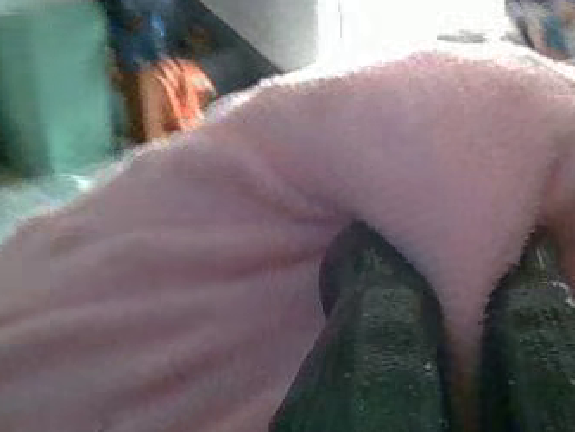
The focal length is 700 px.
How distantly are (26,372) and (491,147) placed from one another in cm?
7.5

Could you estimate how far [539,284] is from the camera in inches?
2.83

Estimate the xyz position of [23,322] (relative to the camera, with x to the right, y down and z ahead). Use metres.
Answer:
(-0.041, 0.016, 0.117)

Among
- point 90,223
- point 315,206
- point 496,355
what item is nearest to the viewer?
point 496,355

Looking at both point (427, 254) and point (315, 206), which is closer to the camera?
point (427, 254)

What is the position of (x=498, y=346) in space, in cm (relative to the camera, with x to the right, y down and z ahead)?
(2.1, 1.3, 6.7)

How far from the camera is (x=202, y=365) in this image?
10.6 cm

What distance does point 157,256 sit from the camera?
116 mm

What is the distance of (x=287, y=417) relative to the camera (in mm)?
64

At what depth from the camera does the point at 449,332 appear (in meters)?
0.073

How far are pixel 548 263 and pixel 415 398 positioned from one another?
0.026 metres

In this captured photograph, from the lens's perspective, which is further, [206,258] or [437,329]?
[206,258]

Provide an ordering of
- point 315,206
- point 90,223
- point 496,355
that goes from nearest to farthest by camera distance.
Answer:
point 496,355
point 315,206
point 90,223

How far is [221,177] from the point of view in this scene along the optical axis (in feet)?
0.379

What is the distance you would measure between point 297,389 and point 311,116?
46 mm

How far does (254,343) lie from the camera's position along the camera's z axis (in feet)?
0.346

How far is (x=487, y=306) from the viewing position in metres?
0.073

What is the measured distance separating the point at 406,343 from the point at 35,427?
63mm

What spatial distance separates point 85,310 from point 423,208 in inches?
2.33

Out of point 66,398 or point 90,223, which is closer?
point 66,398

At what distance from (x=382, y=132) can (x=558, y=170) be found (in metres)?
0.023

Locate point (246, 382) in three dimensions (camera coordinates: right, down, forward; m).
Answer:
(-0.006, 0.024, 0.103)

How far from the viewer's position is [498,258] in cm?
7.5
